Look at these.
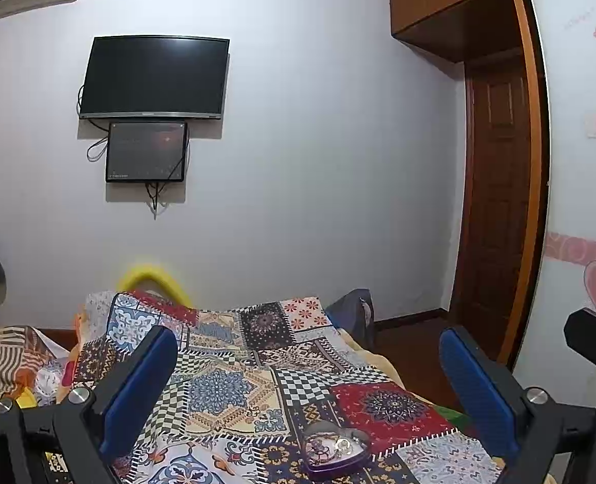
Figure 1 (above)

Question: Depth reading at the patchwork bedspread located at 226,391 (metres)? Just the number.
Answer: 0.52

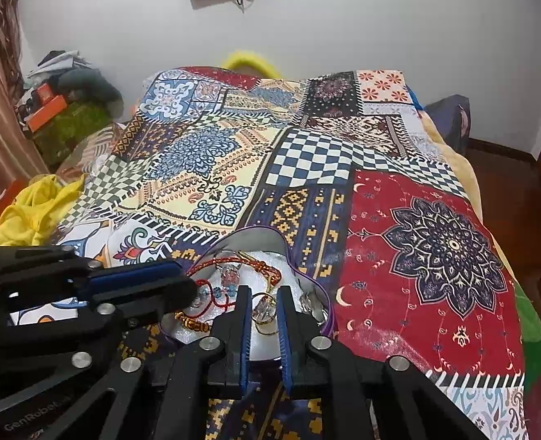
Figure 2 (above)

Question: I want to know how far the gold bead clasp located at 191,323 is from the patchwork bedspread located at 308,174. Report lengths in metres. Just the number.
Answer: 0.19

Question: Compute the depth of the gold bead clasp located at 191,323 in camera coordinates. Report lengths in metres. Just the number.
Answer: 0.14

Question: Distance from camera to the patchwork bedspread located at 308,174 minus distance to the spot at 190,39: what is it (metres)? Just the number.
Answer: -0.83

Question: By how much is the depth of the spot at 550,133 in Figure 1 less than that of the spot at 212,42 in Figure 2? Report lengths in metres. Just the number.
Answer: 0.20

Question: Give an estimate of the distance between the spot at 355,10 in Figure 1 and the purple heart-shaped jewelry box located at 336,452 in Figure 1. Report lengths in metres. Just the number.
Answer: 2.21

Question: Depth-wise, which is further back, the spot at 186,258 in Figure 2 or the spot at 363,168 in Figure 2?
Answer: spot at 363,168 in Figure 2

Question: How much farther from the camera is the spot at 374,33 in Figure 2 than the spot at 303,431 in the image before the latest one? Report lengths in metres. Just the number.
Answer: 0.50

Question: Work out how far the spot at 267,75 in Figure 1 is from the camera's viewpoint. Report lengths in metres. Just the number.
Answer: 1.53

